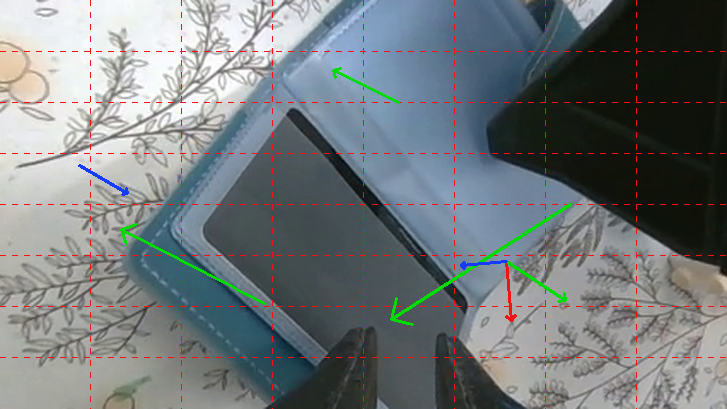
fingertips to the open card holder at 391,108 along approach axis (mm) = 80
